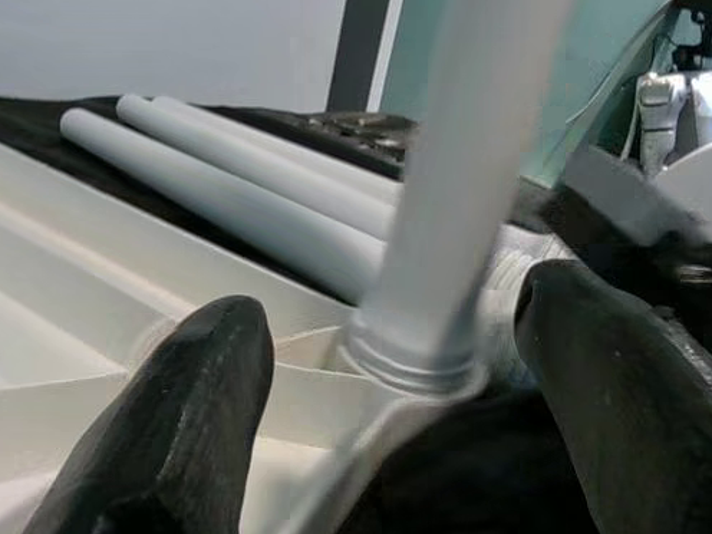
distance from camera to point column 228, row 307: 9 cm
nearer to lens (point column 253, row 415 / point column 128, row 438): Point column 128, row 438
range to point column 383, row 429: 16 cm
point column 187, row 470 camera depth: 6 cm
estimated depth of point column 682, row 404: 6 cm
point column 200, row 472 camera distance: 6 cm
